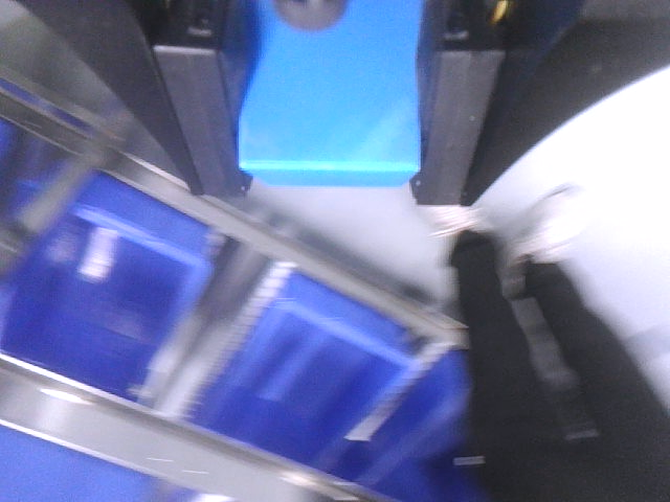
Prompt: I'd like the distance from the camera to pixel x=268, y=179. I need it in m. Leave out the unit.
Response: 0.107

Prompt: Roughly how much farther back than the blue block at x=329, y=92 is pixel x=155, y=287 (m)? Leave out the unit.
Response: 1.088

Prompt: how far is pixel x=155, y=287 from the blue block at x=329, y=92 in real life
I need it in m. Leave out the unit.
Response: 1.174

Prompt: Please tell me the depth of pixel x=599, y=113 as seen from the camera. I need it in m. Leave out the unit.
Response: 1.104

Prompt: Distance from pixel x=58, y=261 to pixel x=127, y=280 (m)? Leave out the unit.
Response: 0.141

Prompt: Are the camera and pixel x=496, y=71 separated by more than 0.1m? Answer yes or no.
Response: No.

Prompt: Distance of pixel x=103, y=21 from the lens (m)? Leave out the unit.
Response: 0.067

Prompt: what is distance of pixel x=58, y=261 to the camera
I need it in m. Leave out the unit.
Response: 1.111

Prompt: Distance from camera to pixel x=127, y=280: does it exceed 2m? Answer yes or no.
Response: No.

